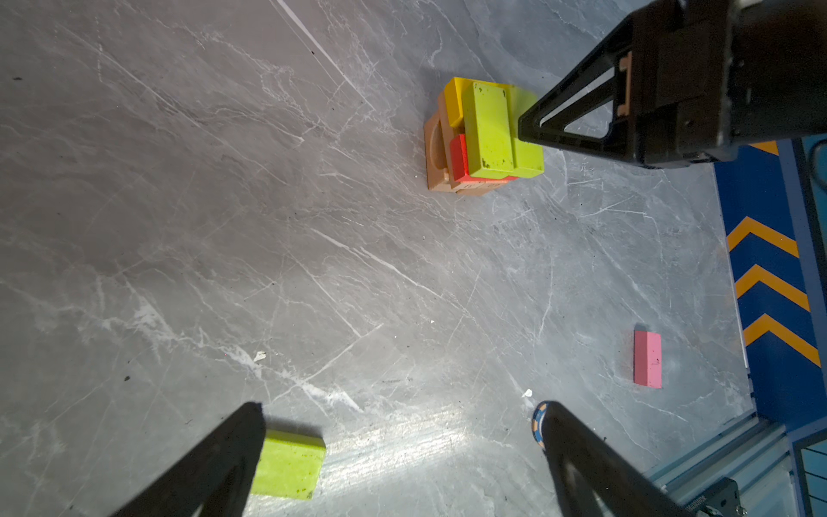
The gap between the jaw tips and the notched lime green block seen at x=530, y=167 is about 7.5 inches.
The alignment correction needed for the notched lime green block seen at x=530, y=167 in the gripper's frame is 3.9 inches right and 1.7 inches up.
